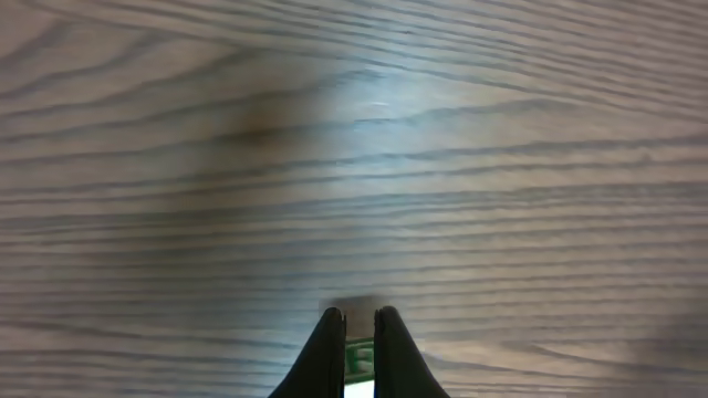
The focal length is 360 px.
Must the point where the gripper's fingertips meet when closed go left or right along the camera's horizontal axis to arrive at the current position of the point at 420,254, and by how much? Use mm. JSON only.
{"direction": "right", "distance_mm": 31}

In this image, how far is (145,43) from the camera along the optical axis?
136 millimetres

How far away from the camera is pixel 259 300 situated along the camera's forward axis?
0.16 metres

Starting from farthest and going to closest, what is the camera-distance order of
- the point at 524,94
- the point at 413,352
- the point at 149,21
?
the point at 524,94 → the point at 149,21 → the point at 413,352

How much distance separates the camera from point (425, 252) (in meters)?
0.17

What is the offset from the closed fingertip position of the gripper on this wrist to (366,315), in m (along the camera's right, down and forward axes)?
(0.006, 0.020, 0.072)

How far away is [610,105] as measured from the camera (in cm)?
16.7

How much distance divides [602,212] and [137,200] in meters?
0.21

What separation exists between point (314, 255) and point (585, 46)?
15.4cm

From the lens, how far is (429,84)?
15.3 cm

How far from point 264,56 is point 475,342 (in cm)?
16.4

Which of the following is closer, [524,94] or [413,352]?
[413,352]

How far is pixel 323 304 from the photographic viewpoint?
164 mm

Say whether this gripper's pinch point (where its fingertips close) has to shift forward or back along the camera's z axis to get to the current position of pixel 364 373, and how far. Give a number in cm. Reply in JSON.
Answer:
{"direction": "forward", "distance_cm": 6.0}

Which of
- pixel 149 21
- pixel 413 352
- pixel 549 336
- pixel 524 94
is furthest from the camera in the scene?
pixel 549 336

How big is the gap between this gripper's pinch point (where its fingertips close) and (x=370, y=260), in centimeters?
6.9

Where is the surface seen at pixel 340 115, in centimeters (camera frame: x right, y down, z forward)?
(-0.6, -3.5, 15.0)

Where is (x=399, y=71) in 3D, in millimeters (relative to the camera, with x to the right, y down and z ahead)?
(19, -54, 151)

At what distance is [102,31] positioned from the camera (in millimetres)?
133

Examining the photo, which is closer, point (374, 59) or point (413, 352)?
point (413, 352)

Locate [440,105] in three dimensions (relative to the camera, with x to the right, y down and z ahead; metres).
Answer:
(0.037, -0.041, 0.156)

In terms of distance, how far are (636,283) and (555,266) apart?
0.163 feet

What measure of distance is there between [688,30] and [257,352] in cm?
24.8

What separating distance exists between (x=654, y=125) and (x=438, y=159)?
0.11 metres

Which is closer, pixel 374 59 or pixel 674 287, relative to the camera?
pixel 374 59

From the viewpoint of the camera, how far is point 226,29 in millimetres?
139

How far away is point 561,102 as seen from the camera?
163 mm
